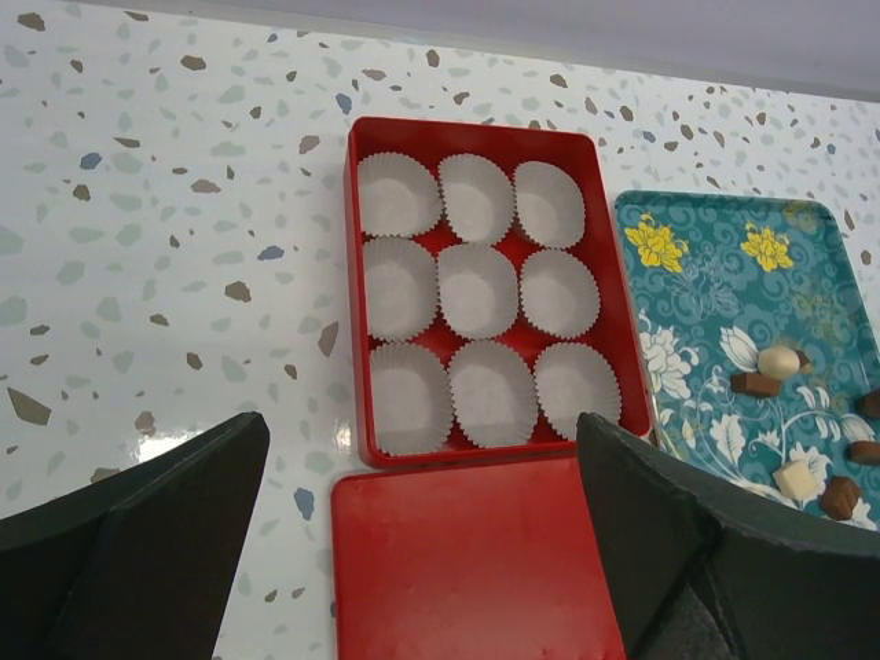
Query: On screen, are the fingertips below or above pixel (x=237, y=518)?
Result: In the photo, the fingertips are above pixel (x=237, y=518).
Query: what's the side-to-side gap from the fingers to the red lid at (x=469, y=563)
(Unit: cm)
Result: Around 2.3 cm right.
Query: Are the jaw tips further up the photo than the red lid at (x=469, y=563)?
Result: Yes.
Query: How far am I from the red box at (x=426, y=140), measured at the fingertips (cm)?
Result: Close to 33.0 cm.
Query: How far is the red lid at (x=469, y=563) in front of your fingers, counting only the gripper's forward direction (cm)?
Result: 5.0 cm more.
